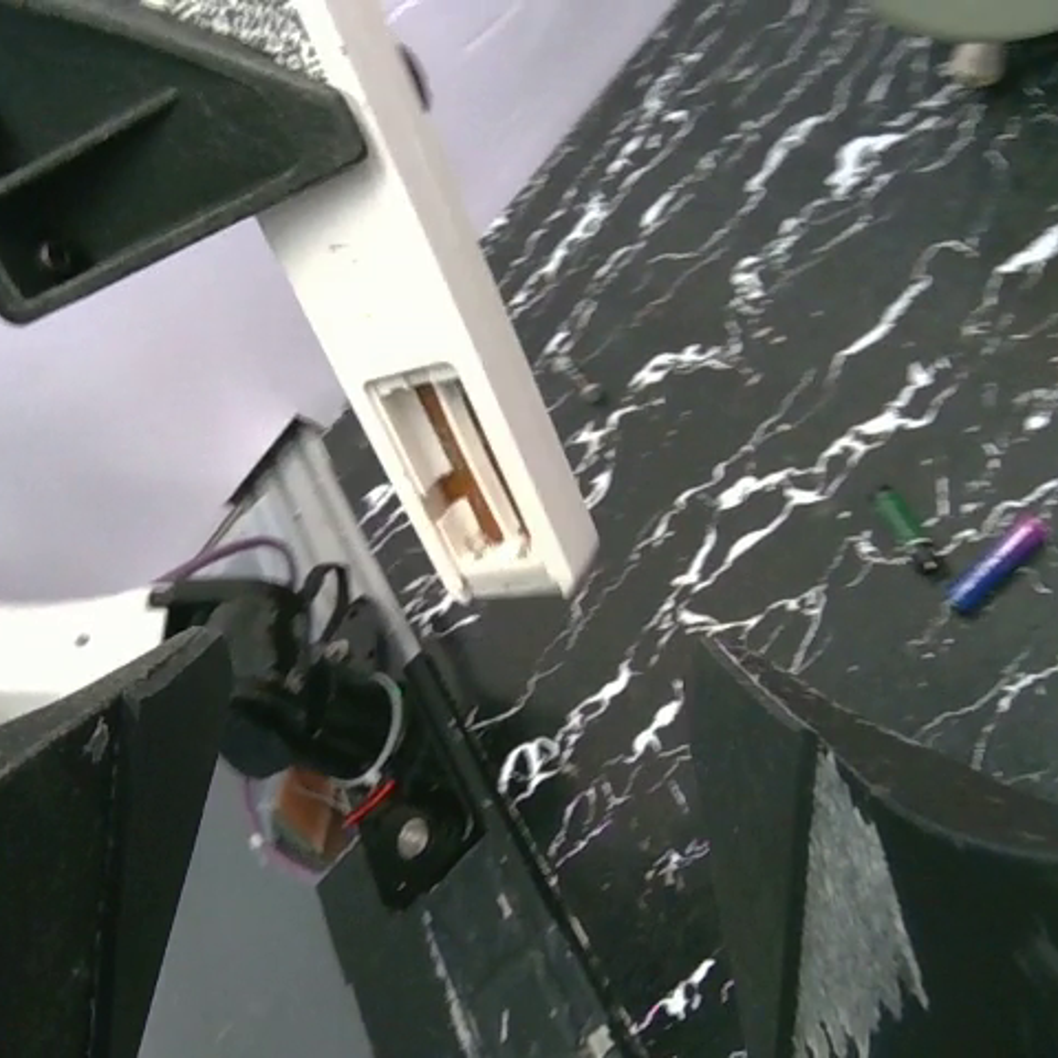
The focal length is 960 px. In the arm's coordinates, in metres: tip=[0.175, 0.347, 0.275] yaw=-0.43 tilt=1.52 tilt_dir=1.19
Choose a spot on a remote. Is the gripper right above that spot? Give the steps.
Remote: pixel (415, 287)
Where the gripper would land: (1000, 945)
Gap right in the picture ≈ 0.001 m
Gap up in the picture ≈ 0.073 m
Picture right, in the arm's axes = (cos(yaw), sin(yaw)) = (cos(-0.43), sin(-0.43)) = (0.909, -0.417)
Picture up, in the arm's axes = (-sin(yaw), cos(yaw)) = (0.417, 0.909)
Move = gap right × picture right + gap up × picture up = 0.001 × (0.909, -0.417) + 0.073 × (0.417, 0.909) = (0.031, 0.066) m
Target = tip + move = (0.175, 0.347) + (0.031, 0.066) = (0.206, 0.413) m
Length of the move = √(0.031² + 0.066²) = 0.073 m
Lined up (within 0.02 m)? 0.073 ≥ 0.02, so no
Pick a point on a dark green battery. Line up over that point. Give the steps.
Dark green battery: pixel (900, 519)
Where the gripper would land: (1000, 945)
Gap right in the picture ≈ 0.013 m (measured parallel to the ground, though from here the point appears left of the landing spot)
Gap up in the picture ≈ 0.161 m
Picture right, in the arm's axes = (cos(yaw), sin(yaw)) = (cos(-0.43), sin(-0.43)) = (0.909, -0.417)
Picture up, in the arm's axes = (-sin(yaw), cos(yaw)) = (0.417, 0.909)
Move = gap right × picture right + gap up × picture up = 0.013 × (0.909, -0.417) + 0.161 × (0.417, 0.909) = (0.079, 0.141) m
Target = tip + move = (0.175, 0.347) + (0.079, 0.141) = (0.254, 0.488) m
Length of the move = √(0.079² + 0.141²) = 0.162 m
Lined up before the move (within 0.02 m)? 0.162 ≥ 0.02, so no
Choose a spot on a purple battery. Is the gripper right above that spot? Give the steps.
Purple battery: pixel (999, 563)
Where the gripper would land: (1000, 945)
Gap right in the picture ≈ 0.042 m
Gap up in the picture ≈ 0.125 m
Picture right, in the arm's axes = (cos(yaw), sin(yaw)) = (cos(-0.43), sin(-0.43)) = (0.909, -0.417)
Picture up, in the arm's axes = (-sin(yaw), cos(yaw)) = (0.417, 0.909)
Move = gap right × picture right + gap up × picture up = 0.042 × (0.909, -0.417) + 0.125 × (0.417, 0.909) = (0.090, 0.096) m
Target = tip + move = (0.175, 0.347) + (0.090, 0.096) = (0.265, 0.443) m
Length of the move = √(0.090² + 0.096²) = 0.132 m
Lined up (within 0.02 m)? 0.132 ≥ 0.02, so no
